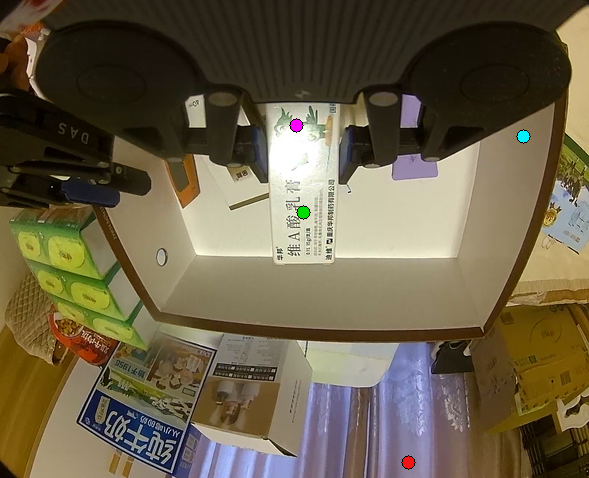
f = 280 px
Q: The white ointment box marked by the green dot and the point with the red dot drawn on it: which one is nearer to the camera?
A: The white ointment box marked by the green dot
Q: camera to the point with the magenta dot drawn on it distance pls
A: Approximately 12.6 centimetres
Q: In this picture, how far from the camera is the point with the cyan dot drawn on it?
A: Approximately 13.5 centimetres
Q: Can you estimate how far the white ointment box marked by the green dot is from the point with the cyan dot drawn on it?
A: Approximately 16.6 centimetres
